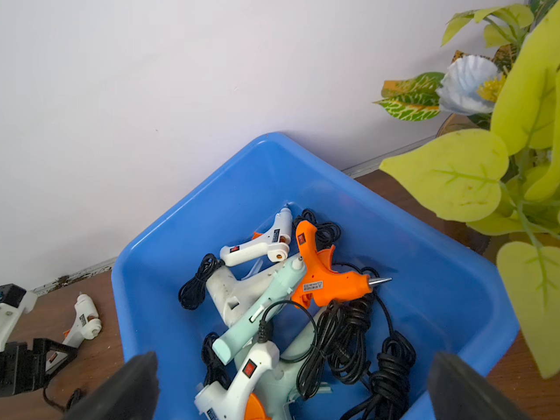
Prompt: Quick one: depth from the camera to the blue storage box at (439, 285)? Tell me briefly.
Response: 10.7 inches from the camera.

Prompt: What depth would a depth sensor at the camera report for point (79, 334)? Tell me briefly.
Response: Roughly 21.6 inches.

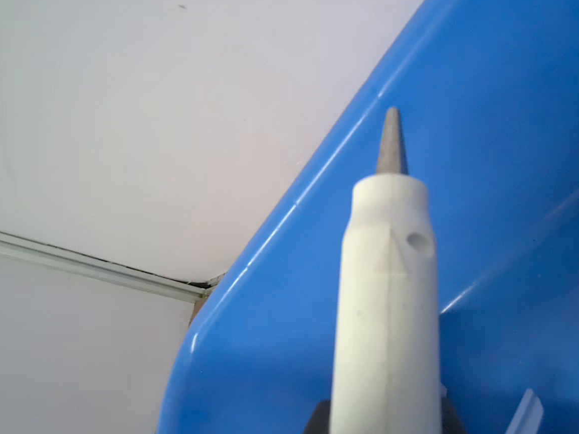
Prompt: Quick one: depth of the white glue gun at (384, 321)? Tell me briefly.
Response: 2.5 inches from the camera.

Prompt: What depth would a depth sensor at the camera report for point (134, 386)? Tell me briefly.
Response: Roughly 28.8 inches.

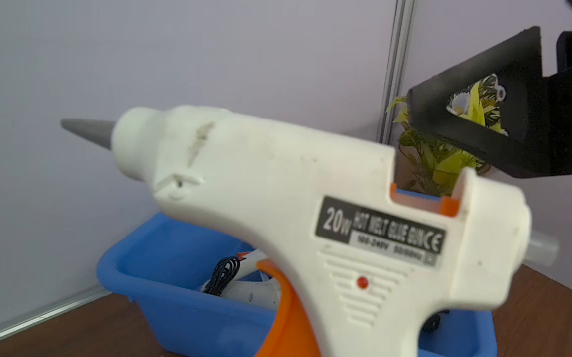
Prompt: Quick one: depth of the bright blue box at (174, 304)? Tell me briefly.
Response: 13.3 inches from the camera.

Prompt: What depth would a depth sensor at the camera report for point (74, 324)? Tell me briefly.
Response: Roughly 18.4 inches.

